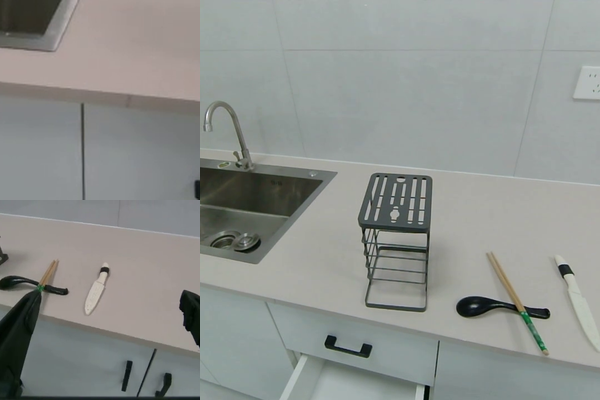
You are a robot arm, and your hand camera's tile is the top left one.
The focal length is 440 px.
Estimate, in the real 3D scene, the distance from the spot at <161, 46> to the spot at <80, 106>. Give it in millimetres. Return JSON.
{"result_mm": 121}
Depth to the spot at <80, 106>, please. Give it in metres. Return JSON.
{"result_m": 0.461}
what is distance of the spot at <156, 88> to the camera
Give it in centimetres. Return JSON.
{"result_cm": 43.4}
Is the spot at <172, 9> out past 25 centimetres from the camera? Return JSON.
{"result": true}
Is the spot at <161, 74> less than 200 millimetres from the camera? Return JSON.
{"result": false}
